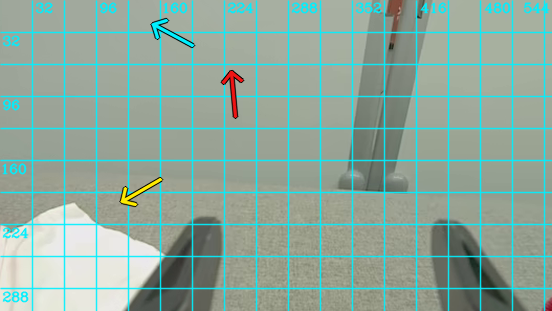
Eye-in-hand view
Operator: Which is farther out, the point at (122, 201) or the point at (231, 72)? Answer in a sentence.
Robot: That would be the point at (231, 72).
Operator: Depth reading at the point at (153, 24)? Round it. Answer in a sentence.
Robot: It's about 67 centimeters away.
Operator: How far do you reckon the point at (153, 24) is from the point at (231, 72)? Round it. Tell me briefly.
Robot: approx 11 centimeters
